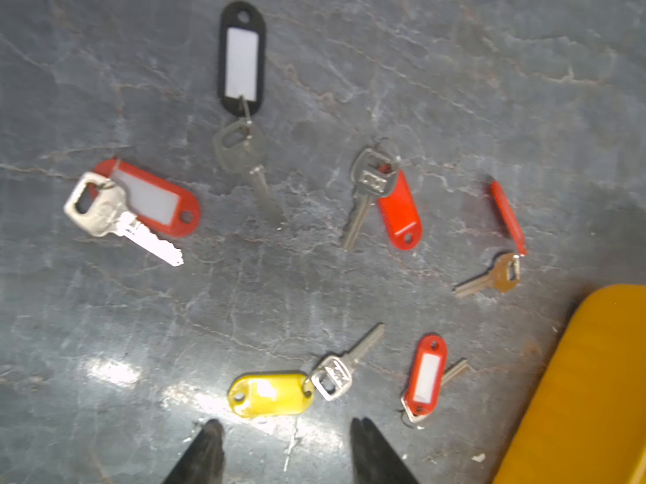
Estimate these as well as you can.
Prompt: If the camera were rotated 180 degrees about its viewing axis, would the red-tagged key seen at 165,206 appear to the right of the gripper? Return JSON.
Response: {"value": "yes"}

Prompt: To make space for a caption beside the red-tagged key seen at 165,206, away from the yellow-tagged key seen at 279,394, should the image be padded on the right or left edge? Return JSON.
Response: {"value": "left"}

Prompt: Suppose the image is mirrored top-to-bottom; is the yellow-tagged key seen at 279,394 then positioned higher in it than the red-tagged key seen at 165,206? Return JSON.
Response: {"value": "yes"}

